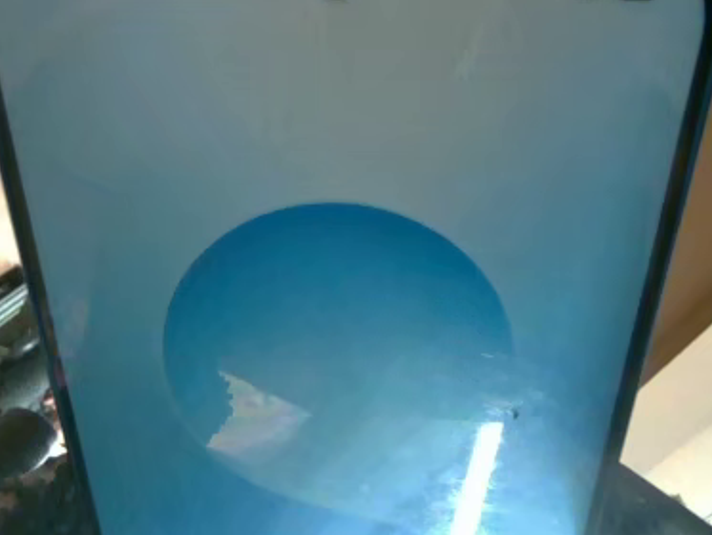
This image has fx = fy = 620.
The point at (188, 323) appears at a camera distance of 7.4 centimeters.
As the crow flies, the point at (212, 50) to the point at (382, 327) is 3.6 centimeters.
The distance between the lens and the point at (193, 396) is 7.8 centimeters.
